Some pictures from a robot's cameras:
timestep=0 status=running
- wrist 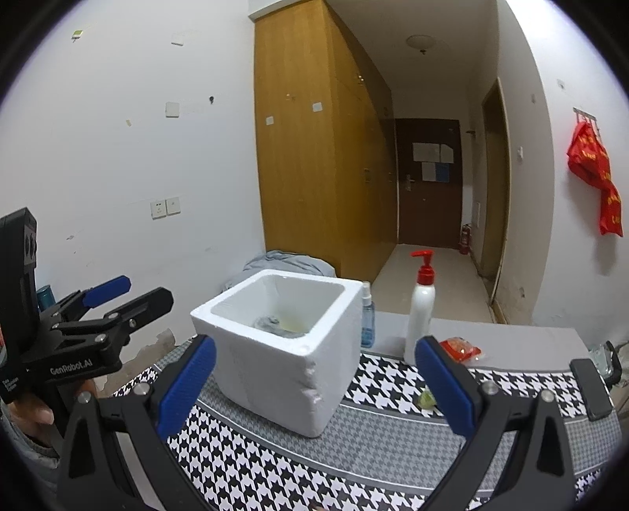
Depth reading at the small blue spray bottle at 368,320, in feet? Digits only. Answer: 1.4
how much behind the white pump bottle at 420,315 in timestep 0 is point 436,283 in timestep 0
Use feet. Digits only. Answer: 6.6
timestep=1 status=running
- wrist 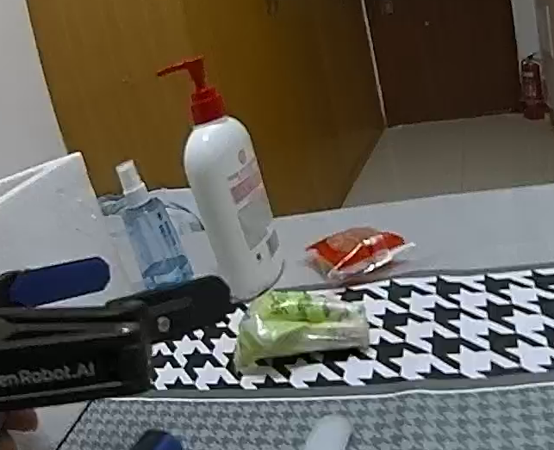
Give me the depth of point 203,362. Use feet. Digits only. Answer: 1.2
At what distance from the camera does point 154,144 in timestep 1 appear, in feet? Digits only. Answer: 5.4
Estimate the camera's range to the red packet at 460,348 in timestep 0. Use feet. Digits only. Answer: 1.2
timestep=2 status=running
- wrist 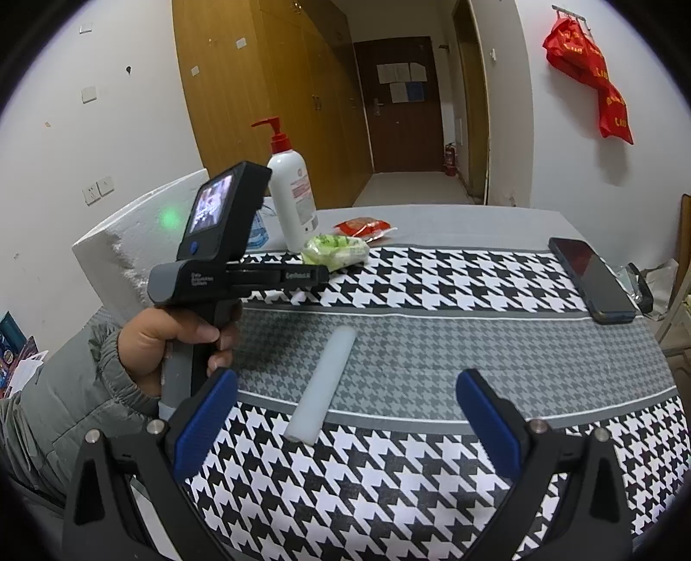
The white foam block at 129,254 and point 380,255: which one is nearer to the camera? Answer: white foam block at 129,254
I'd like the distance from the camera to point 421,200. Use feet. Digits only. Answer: 8.2
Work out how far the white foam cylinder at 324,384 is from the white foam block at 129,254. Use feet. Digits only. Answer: 0.8
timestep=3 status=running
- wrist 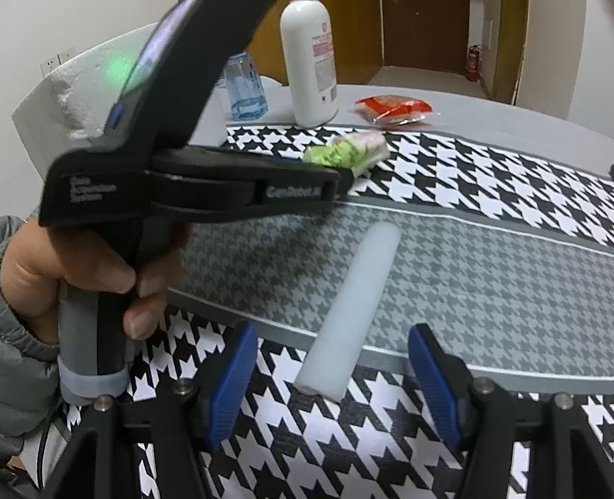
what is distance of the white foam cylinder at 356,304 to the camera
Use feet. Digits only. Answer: 0.5
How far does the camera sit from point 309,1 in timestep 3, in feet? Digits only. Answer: 0.7
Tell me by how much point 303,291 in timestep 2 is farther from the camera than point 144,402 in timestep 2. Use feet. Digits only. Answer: 0.5
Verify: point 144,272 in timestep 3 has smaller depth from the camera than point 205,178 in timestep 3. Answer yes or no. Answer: No
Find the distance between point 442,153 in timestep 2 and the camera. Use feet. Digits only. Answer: 10.4
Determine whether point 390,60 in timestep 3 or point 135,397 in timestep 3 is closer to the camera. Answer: point 135,397 in timestep 3
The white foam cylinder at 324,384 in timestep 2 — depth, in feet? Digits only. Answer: 0.6
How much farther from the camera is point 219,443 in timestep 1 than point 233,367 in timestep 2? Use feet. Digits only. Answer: 0.2
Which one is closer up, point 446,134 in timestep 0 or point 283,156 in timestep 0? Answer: point 283,156 in timestep 0
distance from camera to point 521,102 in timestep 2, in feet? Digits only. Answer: 2.7
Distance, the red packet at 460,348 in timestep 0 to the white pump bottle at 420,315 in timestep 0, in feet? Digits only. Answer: 0.4
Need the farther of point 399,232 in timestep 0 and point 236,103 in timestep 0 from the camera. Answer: point 399,232 in timestep 0
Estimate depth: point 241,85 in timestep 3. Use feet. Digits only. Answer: 1.1
